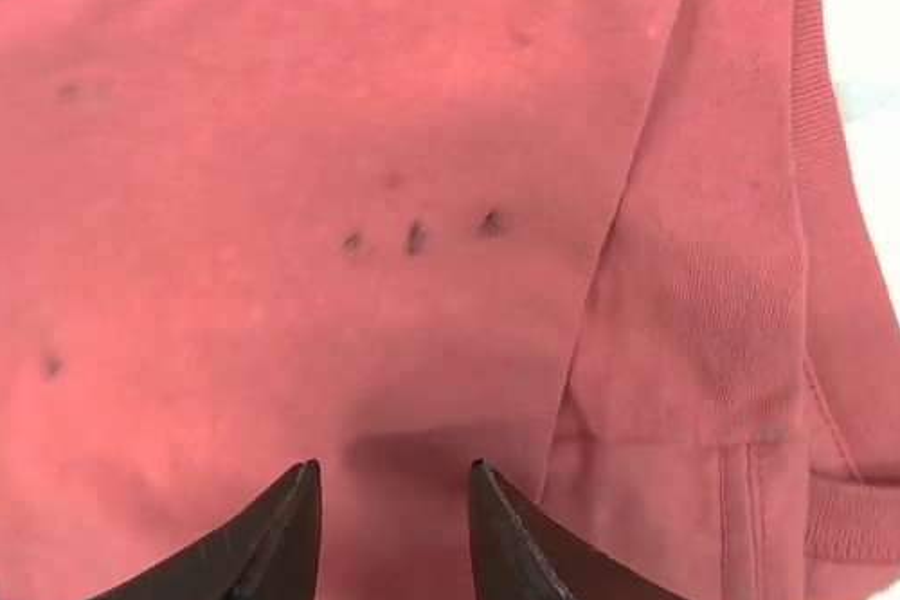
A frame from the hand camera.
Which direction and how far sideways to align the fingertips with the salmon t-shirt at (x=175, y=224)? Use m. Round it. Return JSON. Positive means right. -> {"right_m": -0.05}
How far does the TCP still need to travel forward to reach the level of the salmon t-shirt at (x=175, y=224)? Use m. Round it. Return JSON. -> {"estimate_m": 0.05}
